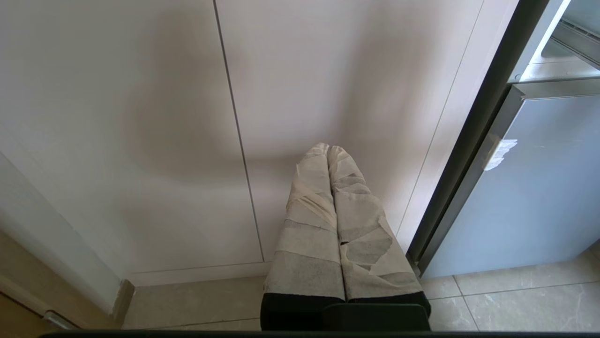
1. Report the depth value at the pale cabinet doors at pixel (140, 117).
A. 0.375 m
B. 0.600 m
B
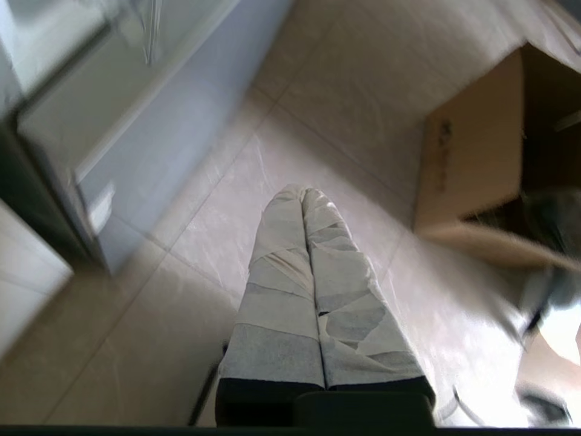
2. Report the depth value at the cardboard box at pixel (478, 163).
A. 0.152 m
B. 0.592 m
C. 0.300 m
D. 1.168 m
D
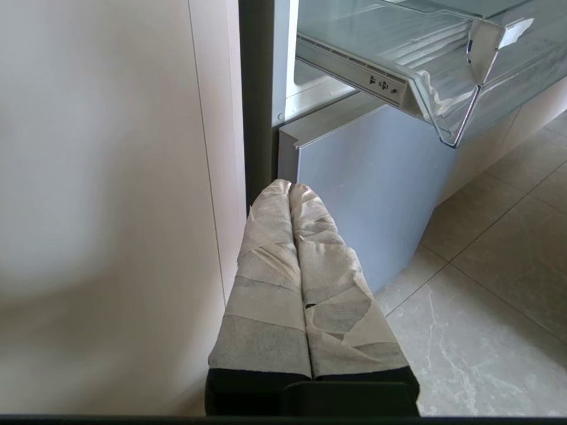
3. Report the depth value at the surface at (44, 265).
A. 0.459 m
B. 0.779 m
A
